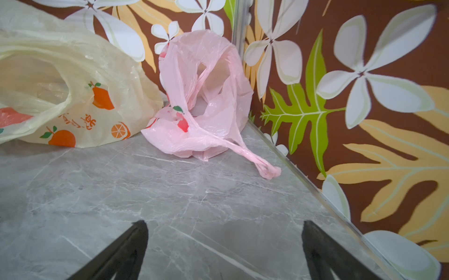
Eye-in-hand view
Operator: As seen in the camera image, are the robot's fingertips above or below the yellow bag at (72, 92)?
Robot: below
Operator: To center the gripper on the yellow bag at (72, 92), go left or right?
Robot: left
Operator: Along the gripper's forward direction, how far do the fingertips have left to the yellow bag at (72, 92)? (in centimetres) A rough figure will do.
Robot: 16
